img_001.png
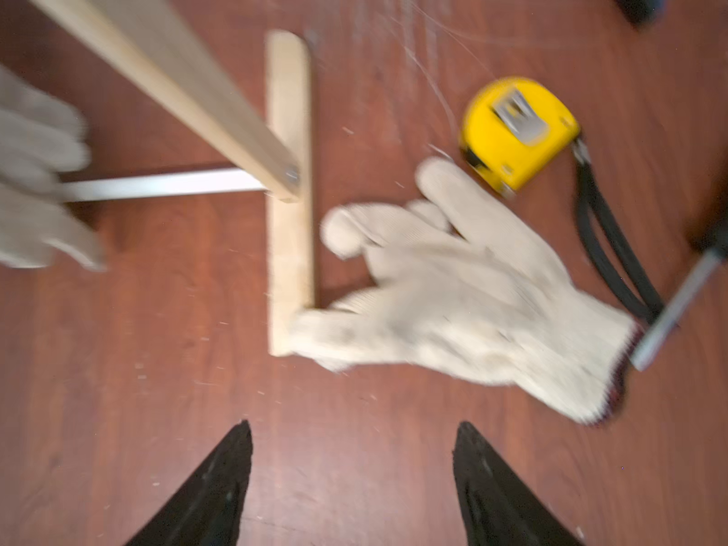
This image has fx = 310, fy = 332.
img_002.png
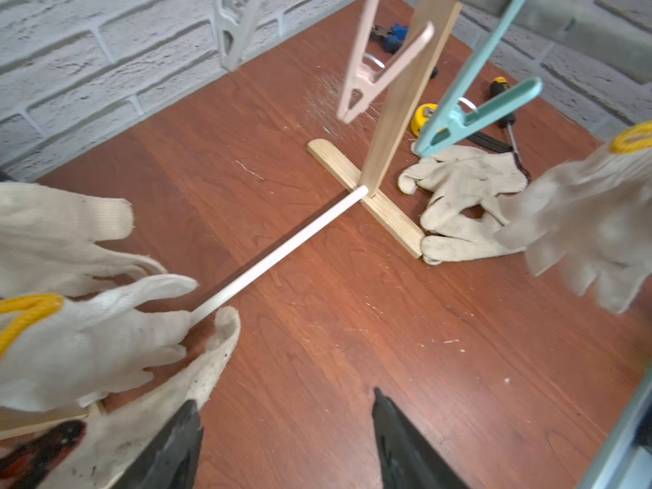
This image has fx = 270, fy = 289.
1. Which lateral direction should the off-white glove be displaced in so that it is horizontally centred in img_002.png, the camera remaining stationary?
left
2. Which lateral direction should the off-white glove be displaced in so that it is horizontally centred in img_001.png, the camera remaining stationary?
right
